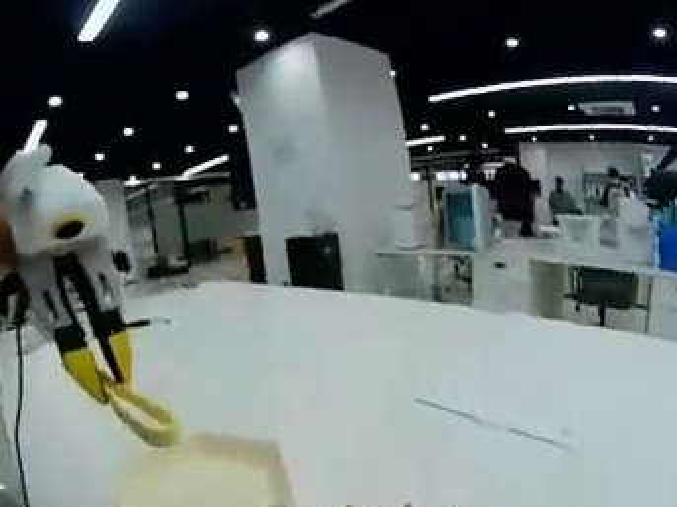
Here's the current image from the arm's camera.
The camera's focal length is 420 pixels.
[request] Please tell me the depth of the surface at (273, 296) as seen from the camera. Report lengths in m.
[reply] 1.63 meters.
[request] Please tell me the depth of the surface at (293, 24) as seen from the camera. Report lengths in m.
[reply] 3.22 meters.
[request] Please tell me the depth of the surface at (524, 358) as seen from the camera. Report lengths in m.
[reply] 0.81 meters.
[request] Please tell me the depth of the surface at (281, 292) as seen from the camera. Report lengths in m.
[reply] 1.69 meters.
